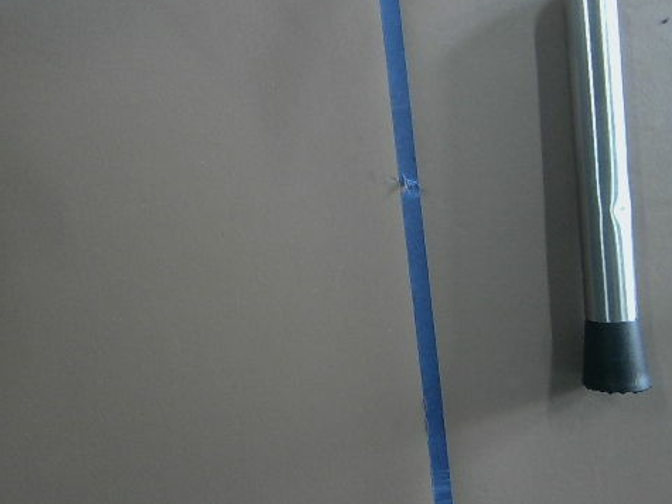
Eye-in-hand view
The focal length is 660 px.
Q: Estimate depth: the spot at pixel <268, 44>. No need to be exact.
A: 34 centimetres
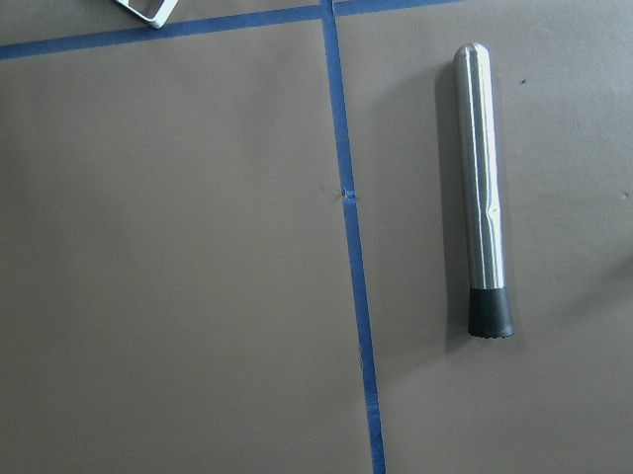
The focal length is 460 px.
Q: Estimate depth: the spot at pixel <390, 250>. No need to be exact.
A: 35 centimetres
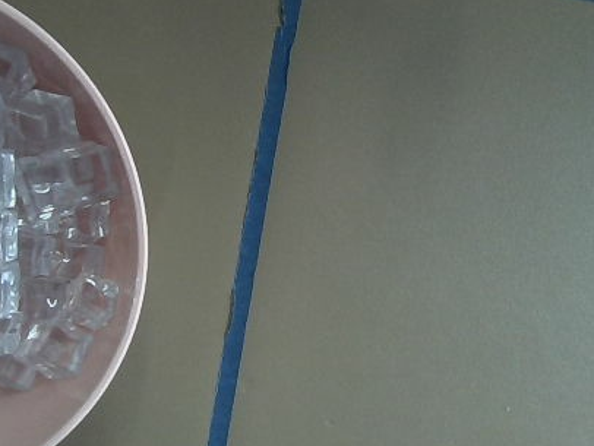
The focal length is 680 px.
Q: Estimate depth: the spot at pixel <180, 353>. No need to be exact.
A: 35 centimetres
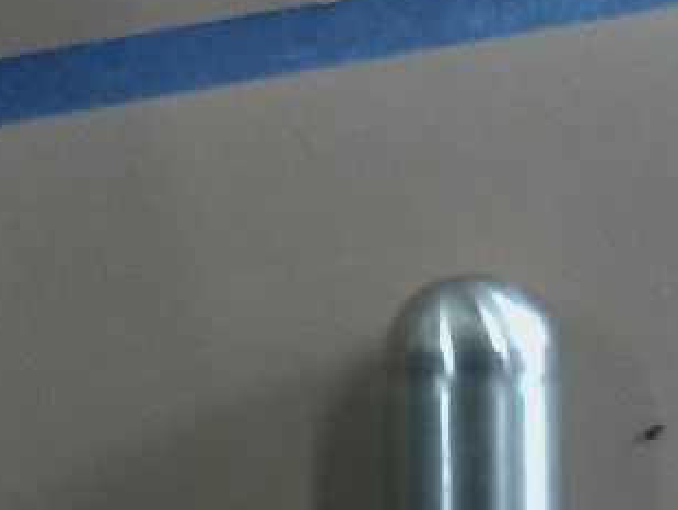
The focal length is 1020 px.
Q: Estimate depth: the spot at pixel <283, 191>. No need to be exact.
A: 15 centimetres
